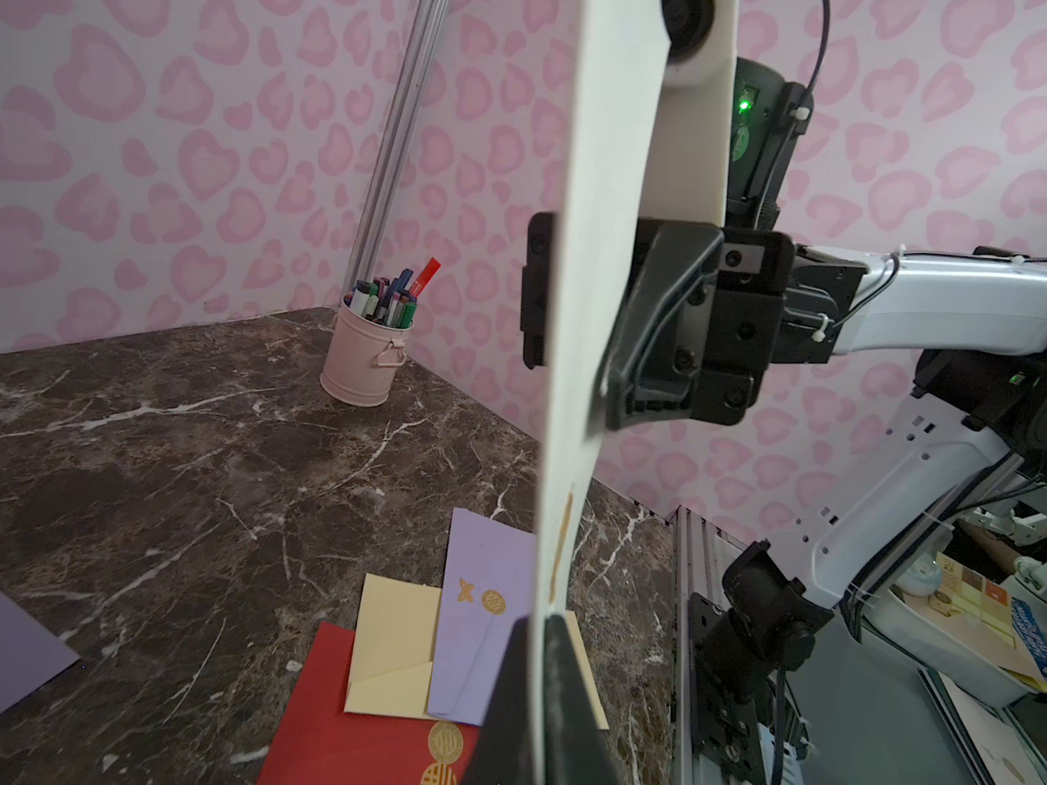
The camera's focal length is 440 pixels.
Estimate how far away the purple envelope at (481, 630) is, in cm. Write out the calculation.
Physical size ≈ 20.7 cm
Edge pixels: (469, 723), (497, 522)
Size in pixels = √((497 - 469)² + (723 - 522)²) = 203 px
Distance = focal length × physical size / size in pixels = 440 × 20.7 / 203 = 44.9 cm
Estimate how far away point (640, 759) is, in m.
0.375
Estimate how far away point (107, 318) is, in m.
0.512
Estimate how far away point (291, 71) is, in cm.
56.6
